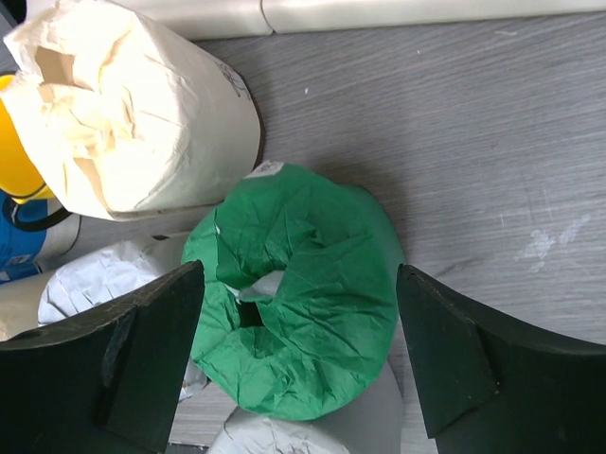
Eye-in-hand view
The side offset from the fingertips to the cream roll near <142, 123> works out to 7.9 centimetres left.
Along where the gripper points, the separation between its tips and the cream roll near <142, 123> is 7.7 centimetres.
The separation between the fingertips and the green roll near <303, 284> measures 0.7 centimetres.
